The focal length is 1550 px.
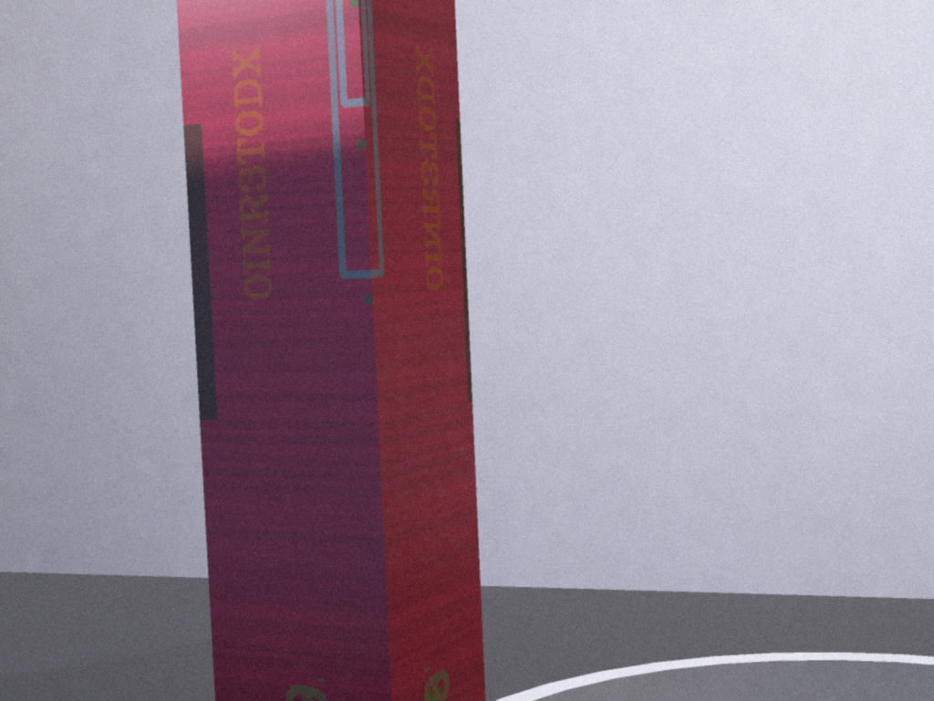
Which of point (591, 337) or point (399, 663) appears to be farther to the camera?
point (591, 337)

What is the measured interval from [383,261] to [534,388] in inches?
97.11

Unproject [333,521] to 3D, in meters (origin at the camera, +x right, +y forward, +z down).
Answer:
(-0.027, 0.313, 0.035)

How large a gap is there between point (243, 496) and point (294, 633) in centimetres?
3.0

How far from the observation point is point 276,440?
1.043ft

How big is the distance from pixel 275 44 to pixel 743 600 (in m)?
0.301

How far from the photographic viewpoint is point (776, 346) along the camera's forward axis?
8.482ft

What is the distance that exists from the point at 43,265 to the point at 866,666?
3.177 m

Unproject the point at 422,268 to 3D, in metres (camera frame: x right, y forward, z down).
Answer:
(-0.009, 0.321, -0.017)

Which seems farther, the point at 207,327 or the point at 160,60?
the point at 160,60

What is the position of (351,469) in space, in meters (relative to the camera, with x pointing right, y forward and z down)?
(-0.023, 0.310, 0.024)

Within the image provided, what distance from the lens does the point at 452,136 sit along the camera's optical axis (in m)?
0.333

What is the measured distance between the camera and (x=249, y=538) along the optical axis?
0.323 metres

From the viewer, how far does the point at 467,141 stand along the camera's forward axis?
2786 millimetres

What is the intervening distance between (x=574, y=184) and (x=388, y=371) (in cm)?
242.7

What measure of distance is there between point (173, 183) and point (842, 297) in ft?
4.335

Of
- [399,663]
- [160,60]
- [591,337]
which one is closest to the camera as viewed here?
[399,663]

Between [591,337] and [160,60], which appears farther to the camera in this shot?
[160,60]

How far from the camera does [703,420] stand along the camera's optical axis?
2.646 m

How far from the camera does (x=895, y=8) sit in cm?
246.6

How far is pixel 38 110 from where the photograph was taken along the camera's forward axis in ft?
10.404

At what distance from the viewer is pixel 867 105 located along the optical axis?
2.495 m

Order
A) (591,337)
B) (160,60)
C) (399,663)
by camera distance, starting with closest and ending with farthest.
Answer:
1. (399,663)
2. (591,337)
3. (160,60)
